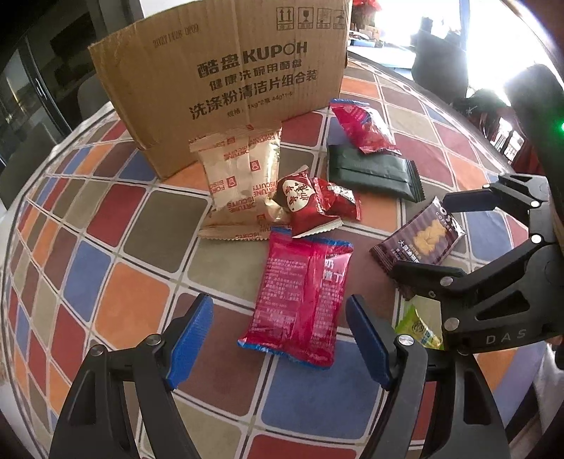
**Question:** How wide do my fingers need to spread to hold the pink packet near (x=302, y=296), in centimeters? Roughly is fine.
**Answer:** Somewhere near 5cm.

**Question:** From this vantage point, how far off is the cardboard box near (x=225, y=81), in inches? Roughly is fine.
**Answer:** That's 5in.

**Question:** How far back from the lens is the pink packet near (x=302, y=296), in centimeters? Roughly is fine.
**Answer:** Close to 12cm.

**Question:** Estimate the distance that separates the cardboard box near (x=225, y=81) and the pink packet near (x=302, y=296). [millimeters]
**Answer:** Straight line: 170mm.

